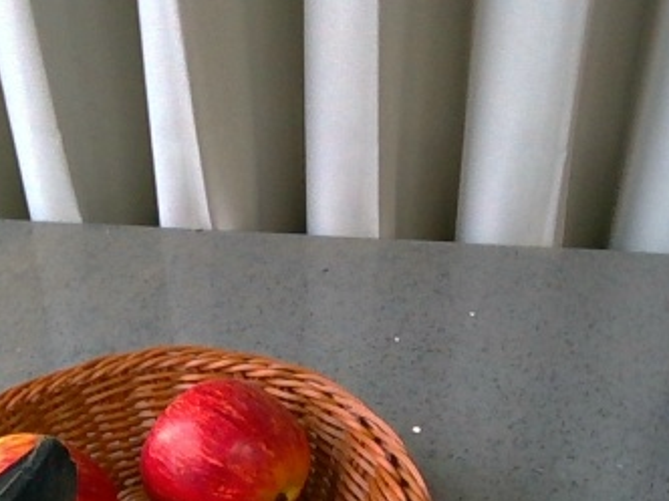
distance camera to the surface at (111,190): 71.7 cm
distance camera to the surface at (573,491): 43.0 cm
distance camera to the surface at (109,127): 68.9 cm
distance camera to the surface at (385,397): 50.2 cm
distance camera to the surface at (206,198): 67.4 cm
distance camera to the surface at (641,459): 45.2 cm
